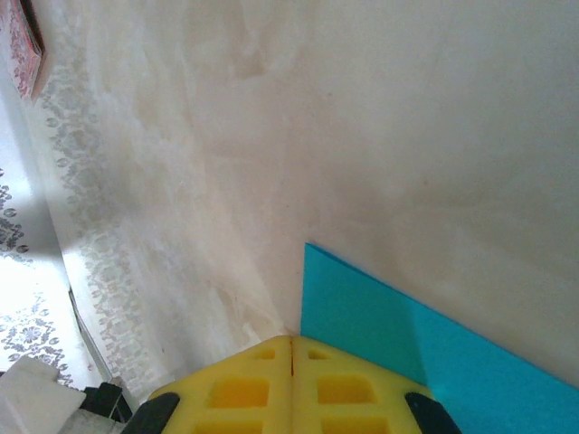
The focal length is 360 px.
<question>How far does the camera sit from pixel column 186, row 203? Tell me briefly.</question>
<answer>In this image, the depth of pixel column 186, row 203 is roughly 5.0 inches.</answer>
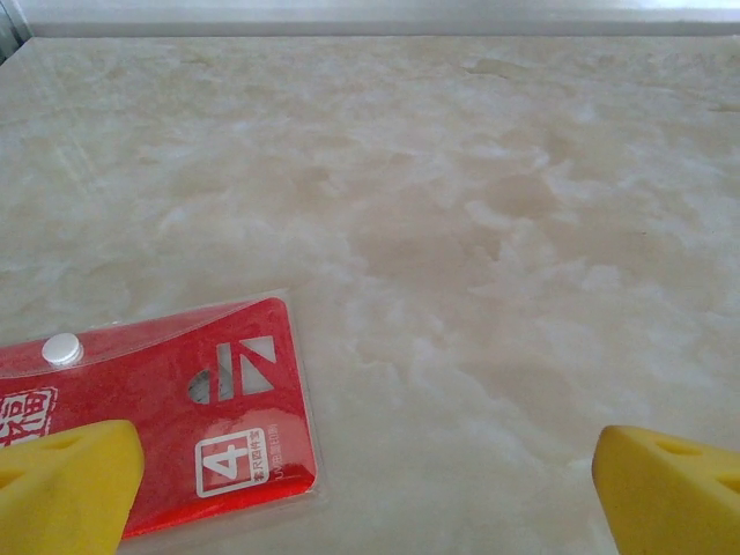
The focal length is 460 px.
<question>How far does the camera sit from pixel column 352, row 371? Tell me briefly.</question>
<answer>In this image, the depth of pixel column 352, row 371 is roughly 6.8 inches.</answer>
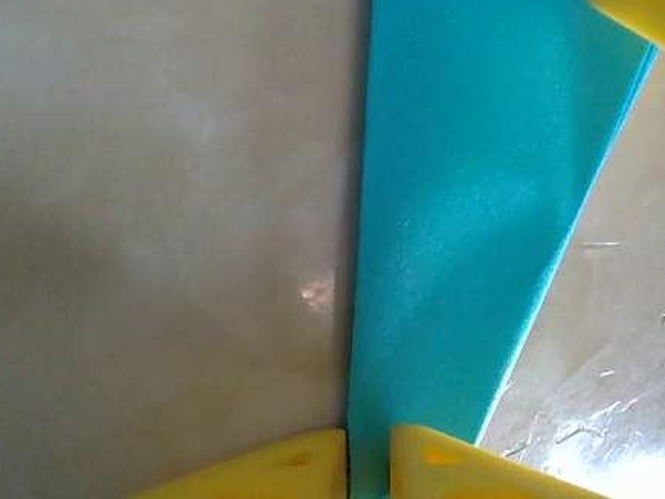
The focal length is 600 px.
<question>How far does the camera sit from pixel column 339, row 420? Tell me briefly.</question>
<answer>In this image, the depth of pixel column 339, row 420 is roughly 3.6 inches.</answer>
